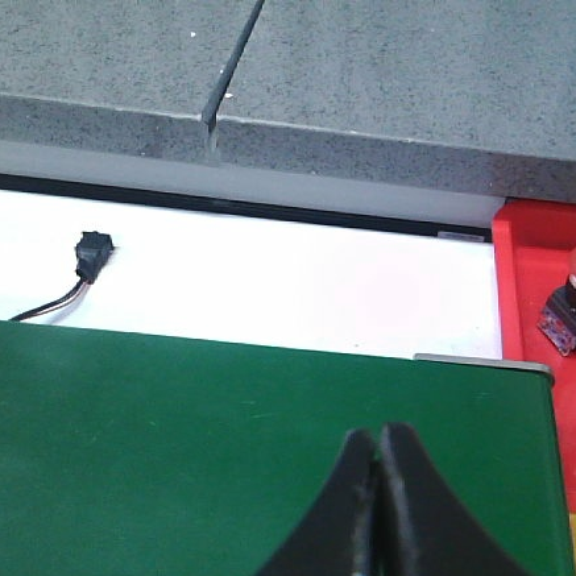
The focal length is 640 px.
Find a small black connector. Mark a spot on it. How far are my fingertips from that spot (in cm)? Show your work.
Where the fingertips would meet: at (385, 477), depth ~ 11.7 cm
Small black connector: at (94, 249), depth ~ 47.4 cm
Forward = object depth - fingertip depth = 47.4 - 11.7 = 35.7 cm
Right of the fingertips ~ -21.0 cm
Down from the fingertips ~ -7.0 cm
Total distance = sqrt(forward**2 + right**2 + down**2) = sqrt(35.7**2 + (-21.0)**2 + (-7.0)**2) = 42.0 cm
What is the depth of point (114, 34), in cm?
51.3
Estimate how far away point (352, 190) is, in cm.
50.7
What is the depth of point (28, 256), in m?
0.482
